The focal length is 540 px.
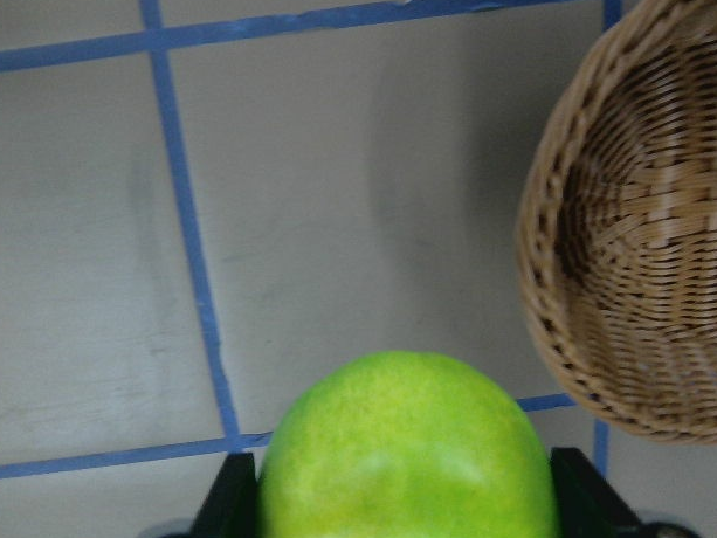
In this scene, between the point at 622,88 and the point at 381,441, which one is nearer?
the point at 381,441

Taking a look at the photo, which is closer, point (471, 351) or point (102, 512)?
point (471, 351)

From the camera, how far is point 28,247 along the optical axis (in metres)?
0.301

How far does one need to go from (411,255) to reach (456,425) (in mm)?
188

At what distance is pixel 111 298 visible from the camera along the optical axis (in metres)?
0.312

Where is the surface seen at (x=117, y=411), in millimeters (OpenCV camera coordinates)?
(-147, 87, 332)

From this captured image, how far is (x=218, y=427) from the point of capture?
33.9 centimetres

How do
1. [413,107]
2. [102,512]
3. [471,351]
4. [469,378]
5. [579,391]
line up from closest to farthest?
[469,378] → [579,391] → [413,107] → [471,351] → [102,512]

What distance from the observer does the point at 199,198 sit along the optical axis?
0.975ft

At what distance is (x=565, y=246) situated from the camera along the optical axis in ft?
1.007

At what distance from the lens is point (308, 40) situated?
0.908 feet

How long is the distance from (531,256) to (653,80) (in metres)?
0.126

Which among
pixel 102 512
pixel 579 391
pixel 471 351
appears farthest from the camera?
pixel 102 512

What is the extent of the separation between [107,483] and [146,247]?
162mm

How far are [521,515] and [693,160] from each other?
256mm

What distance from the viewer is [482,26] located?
278 millimetres

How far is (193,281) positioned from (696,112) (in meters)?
0.290

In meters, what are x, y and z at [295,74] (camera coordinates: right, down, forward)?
(-0.033, -0.100, 0.281)

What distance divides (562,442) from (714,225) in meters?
0.162

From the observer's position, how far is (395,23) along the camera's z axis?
276 mm

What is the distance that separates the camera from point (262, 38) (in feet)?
0.904

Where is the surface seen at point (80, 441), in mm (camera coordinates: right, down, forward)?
(-173, 107, 338)

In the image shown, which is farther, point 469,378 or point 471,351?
point 471,351
